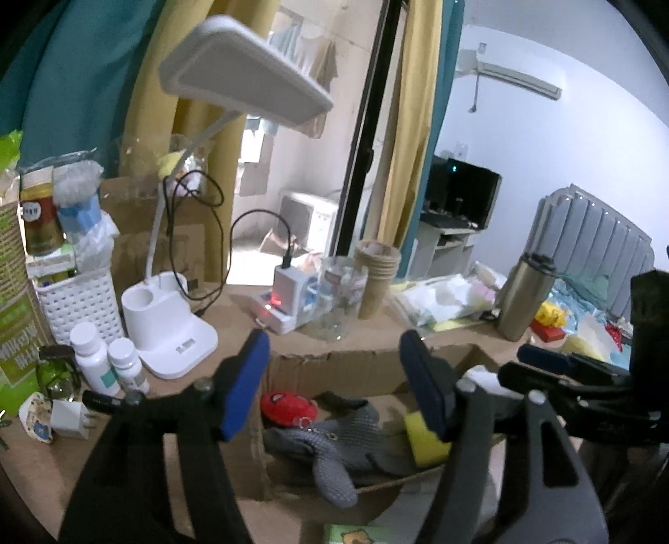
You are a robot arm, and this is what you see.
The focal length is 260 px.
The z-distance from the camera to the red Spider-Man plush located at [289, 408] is 7.6 in.
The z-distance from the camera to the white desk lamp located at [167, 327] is 9.8 in.
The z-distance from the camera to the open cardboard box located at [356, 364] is 9.4 in.
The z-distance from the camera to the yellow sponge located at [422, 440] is 7.3 in.
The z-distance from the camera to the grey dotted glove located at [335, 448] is 6.5 in.
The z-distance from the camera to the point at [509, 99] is 55.7 in.
